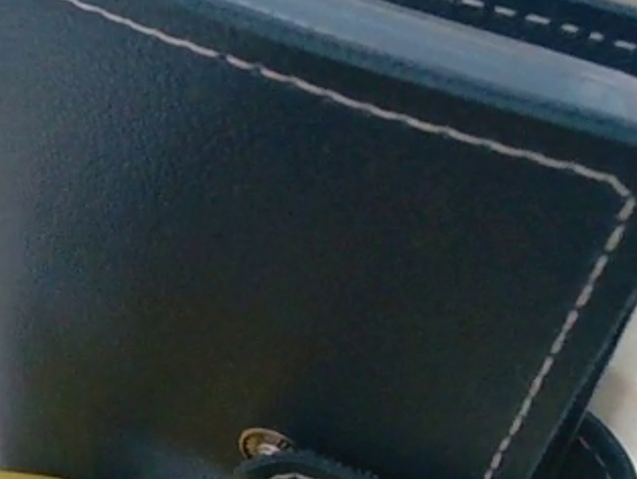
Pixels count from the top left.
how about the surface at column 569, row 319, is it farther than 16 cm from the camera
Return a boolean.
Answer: false
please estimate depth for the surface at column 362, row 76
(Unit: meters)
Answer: 0.062 m
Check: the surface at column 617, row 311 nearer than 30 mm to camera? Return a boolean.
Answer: false
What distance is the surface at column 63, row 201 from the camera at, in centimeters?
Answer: 8.4 cm
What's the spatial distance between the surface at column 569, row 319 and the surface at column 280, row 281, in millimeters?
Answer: 26 mm
